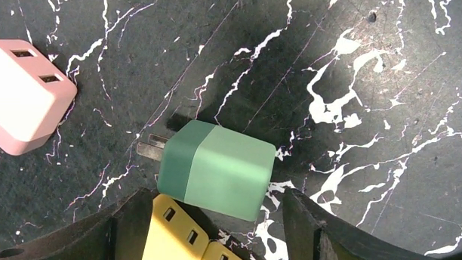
How much is the width of the green cube?
Answer:
Roughly 4.6 cm.
What's the distance from my viewpoint to the green cube?
Answer:
About 13.8 cm.
